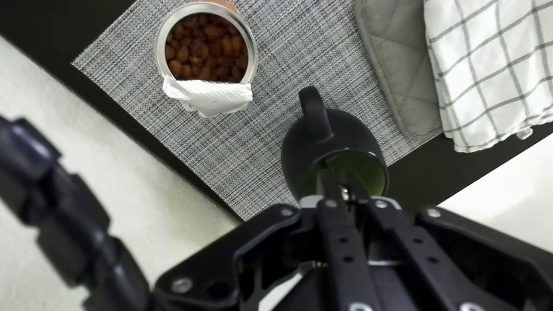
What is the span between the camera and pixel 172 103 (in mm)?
351

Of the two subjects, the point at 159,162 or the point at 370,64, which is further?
the point at 159,162

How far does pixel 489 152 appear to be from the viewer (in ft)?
1.411

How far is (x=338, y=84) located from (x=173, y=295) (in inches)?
12.49

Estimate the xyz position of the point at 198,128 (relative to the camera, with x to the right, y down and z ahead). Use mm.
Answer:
(-94, -33, 368)

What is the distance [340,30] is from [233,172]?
0.679 feet

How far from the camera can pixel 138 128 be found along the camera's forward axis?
0.363m

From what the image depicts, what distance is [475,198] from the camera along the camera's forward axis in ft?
1.544

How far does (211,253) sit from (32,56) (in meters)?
0.338

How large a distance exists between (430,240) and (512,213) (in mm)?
512

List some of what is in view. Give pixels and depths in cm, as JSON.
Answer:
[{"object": "grey placemat", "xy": [233, 147], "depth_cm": 38.5}]

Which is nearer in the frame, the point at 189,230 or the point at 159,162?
the point at 189,230

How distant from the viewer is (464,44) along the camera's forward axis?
0.318m

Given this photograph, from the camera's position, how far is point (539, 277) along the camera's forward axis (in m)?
0.090

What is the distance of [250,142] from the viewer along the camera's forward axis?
1.262 ft

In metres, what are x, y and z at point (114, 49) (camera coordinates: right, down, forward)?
(-0.165, -0.107, 0.318)

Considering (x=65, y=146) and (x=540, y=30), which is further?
(x=540, y=30)

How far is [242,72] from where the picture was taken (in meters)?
0.307
